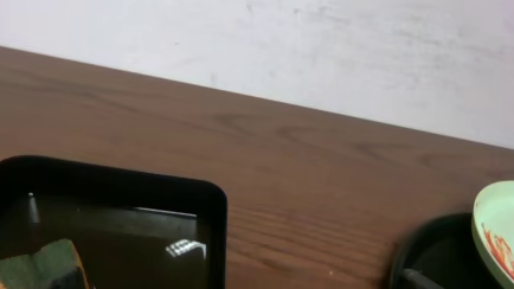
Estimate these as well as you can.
(1) Is the rectangular tray at column 143, row 220 leftward or rightward of the gripper?
Solution: left
(2) How far to go forward till I'm level with the rectangular tray at column 143, row 220?
Solution: roughly 204 mm
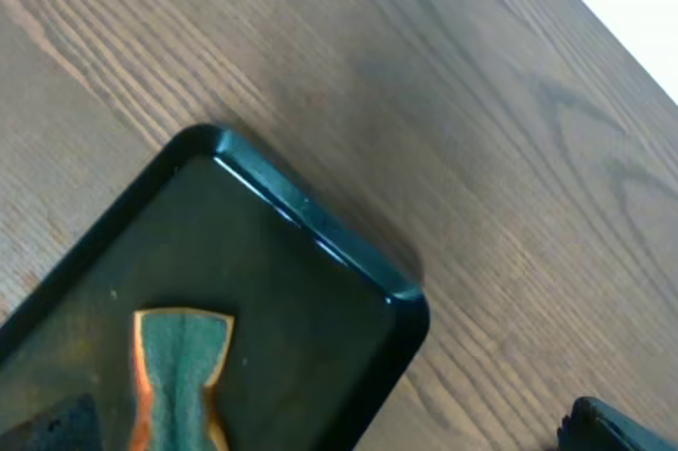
(3) Is the rectangular tray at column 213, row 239 leftward or rightward of the gripper?
Solution: left
(4) How far to go forward till I'm level with the rectangular tray?
Solution: roughly 243 mm
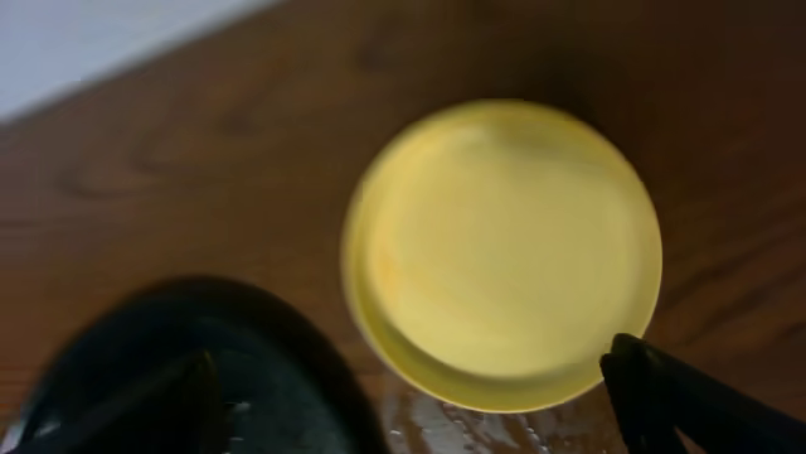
(5) Is the yellow plate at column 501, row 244 leftward or rightward of the gripper?
Solution: right
(6) How far to go forward till I'm level with the yellow plate?
Solution: roughly 169 mm
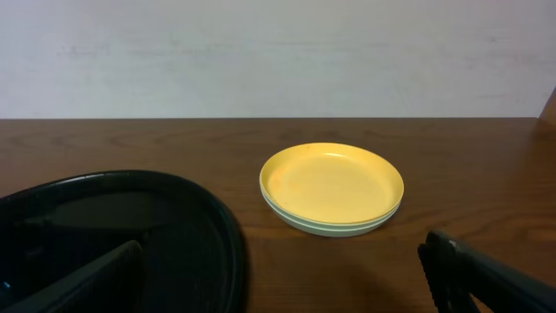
(7) Is the yellow plate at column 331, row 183 leftward or rightward of the gripper?
Solution: right
(8) How far to go forward till I'm level with the yellow plate?
Solution: roughly 276 mm
